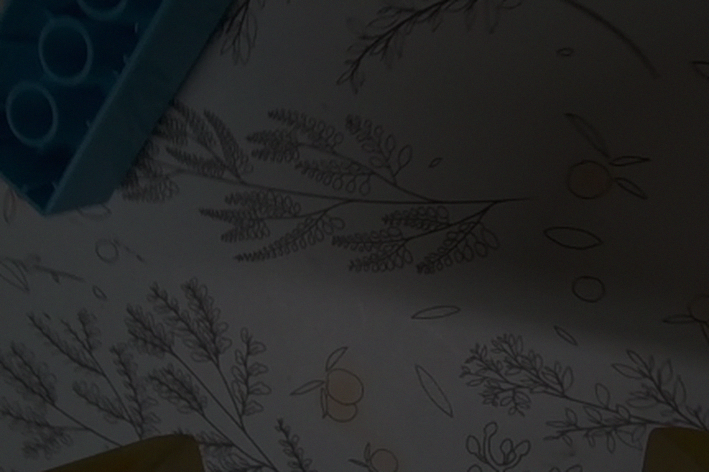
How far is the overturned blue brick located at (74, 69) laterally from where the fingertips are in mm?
Left 72 millimeters.

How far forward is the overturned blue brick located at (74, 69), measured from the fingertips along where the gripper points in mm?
65 millimeters.

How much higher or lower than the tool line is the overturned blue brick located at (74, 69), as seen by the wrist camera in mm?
Up 43 millimeters.

